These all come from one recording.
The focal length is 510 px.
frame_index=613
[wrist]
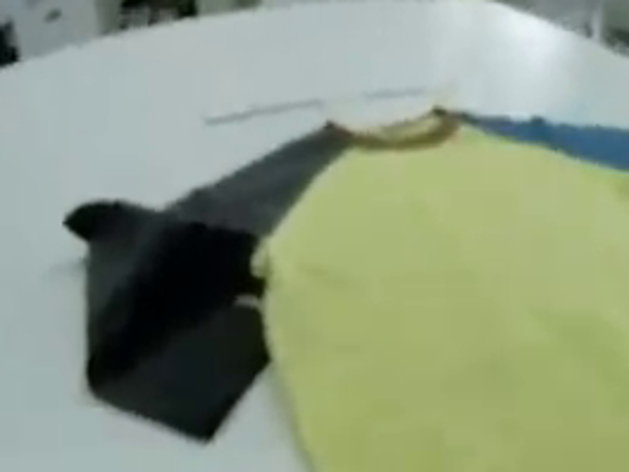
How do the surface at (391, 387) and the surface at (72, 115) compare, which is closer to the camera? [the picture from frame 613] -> The surface at (391, 387), it seems.
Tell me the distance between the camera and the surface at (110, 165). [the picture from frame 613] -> About 45.6 cm from the camera.
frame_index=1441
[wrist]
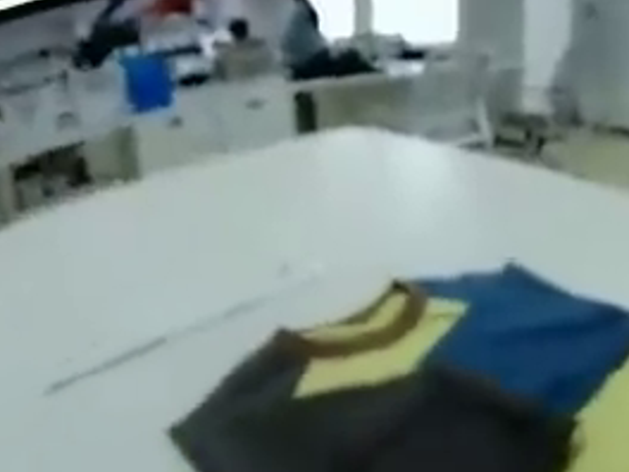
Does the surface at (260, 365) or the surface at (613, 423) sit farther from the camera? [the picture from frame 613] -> the surface at (260, 365)
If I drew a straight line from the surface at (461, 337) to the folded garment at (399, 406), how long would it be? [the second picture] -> It's about 8.8 cm.
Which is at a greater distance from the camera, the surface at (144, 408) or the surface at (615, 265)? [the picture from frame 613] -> The surface at (615, 265) is farther.
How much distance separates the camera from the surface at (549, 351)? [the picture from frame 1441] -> That's 32.1 cm.
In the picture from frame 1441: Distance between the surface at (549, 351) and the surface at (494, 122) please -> My estimate is 328.6 cm.
